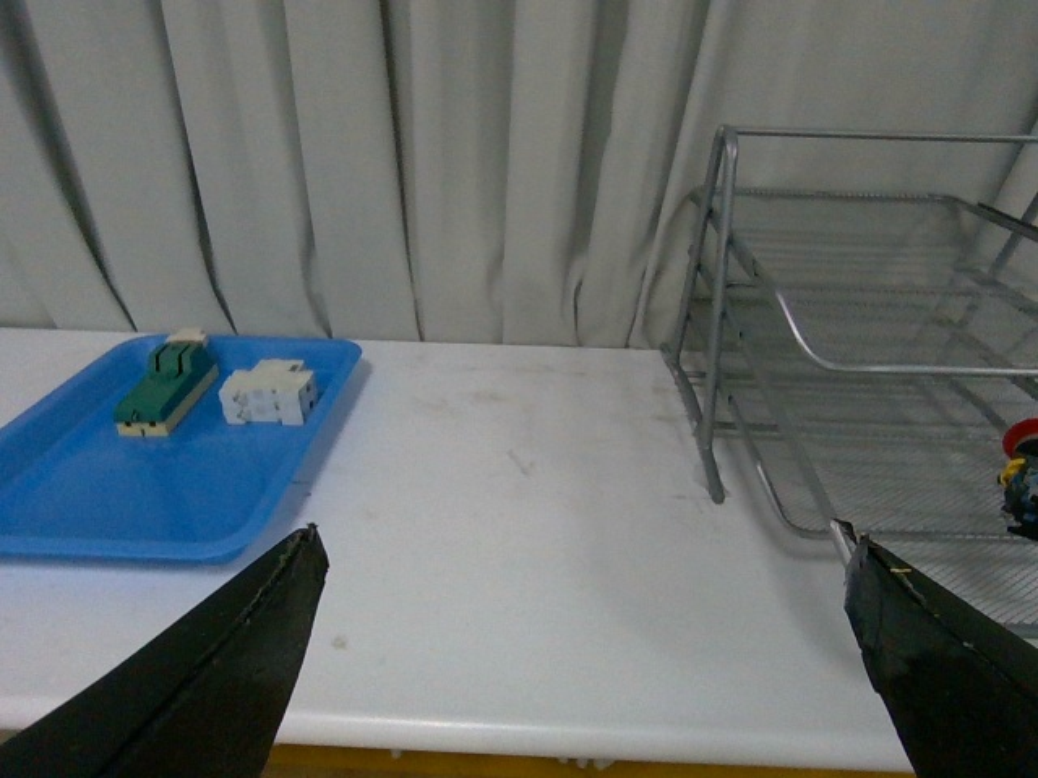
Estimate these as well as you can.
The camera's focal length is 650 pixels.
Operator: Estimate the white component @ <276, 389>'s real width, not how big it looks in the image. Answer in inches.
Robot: about 3.3 in
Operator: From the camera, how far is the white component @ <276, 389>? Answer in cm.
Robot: about 57.6 cm
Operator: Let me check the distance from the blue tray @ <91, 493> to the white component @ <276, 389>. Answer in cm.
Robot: about 16.4 cm
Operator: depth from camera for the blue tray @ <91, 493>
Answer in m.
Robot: about 0.514 m
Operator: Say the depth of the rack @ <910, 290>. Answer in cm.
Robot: about 68.0 cm
